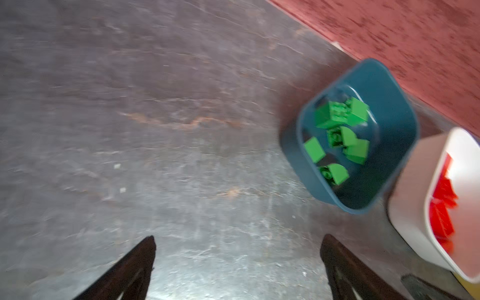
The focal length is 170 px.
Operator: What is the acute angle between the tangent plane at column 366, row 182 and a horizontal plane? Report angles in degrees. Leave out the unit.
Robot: 84
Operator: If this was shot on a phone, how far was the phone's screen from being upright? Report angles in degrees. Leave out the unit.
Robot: 70
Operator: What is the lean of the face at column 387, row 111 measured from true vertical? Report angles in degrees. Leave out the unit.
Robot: 6
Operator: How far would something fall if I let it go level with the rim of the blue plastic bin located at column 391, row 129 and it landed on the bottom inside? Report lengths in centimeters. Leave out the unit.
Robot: 6.3
